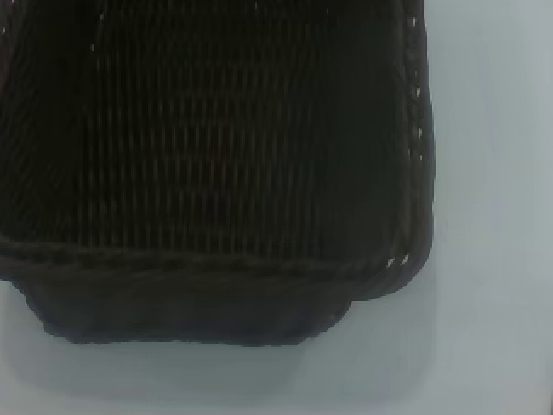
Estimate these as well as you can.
Prompt: Estimate the camera's range to pixel (336, 266).
Response: 39.3 cm.

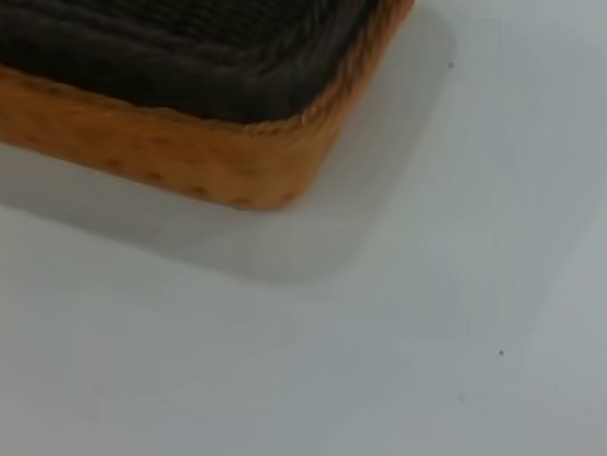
Prompt: Estimate the camera's range to pixel (551, 424).
Response: 47.2 cm.

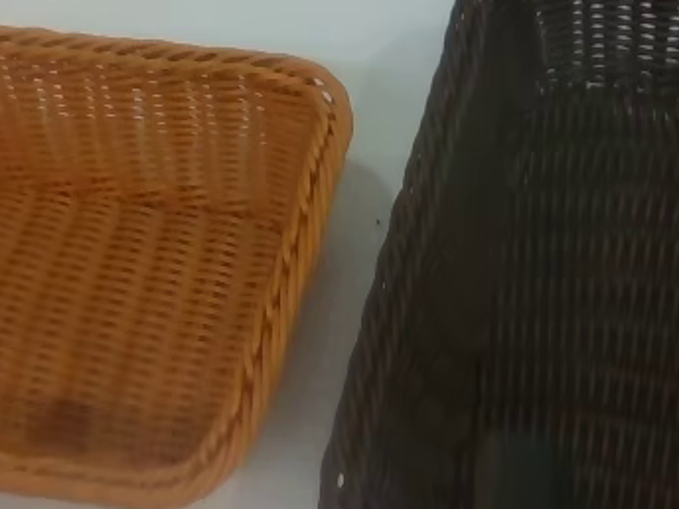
Prompt: Estimate the camera's range to pixel (662, 379).
Response: 49.7 cm.

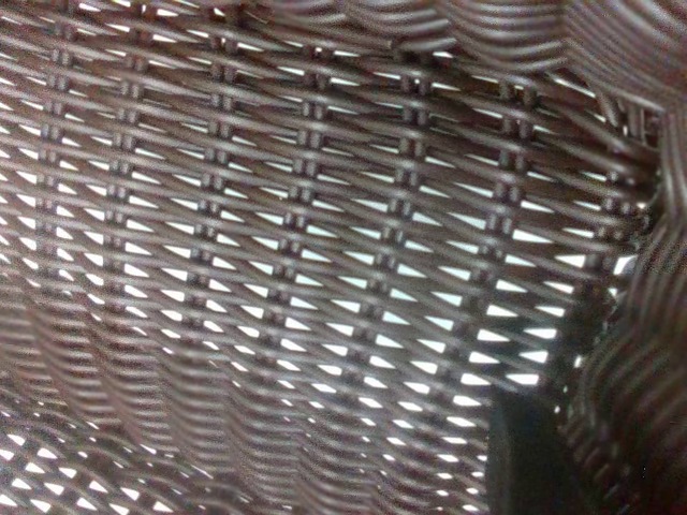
Prompt: Estimate the camera's range to pixel (440, 359).
Response: 15.3 cm.

